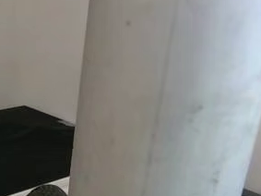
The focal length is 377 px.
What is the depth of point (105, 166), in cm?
6.0
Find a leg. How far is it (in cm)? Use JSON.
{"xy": [177, 129], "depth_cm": 5.6}
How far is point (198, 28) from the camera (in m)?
0.054
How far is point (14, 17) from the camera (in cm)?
84.6
